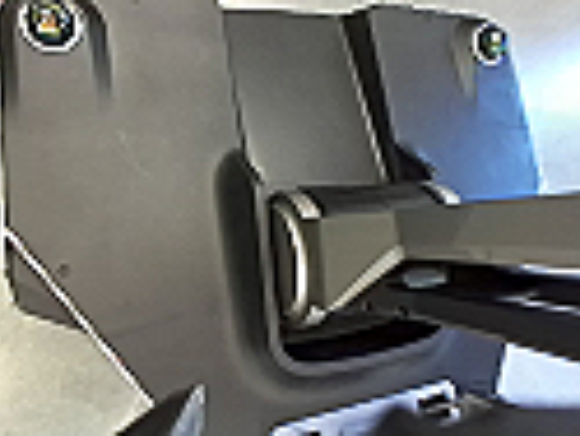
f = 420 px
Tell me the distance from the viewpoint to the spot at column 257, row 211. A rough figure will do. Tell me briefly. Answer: It's 15 in away.
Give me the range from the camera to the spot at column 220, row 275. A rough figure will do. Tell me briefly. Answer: Roughly 16 in.
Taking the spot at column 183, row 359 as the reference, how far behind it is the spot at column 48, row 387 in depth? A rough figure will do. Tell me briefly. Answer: That's about 10 in.
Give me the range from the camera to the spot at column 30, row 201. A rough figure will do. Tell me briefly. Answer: I'd say 14 in.
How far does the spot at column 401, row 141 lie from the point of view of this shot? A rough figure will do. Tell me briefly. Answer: Around 21 in.
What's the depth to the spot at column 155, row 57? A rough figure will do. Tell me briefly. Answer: The spot at column 155, row 57 sits about 16 in away.
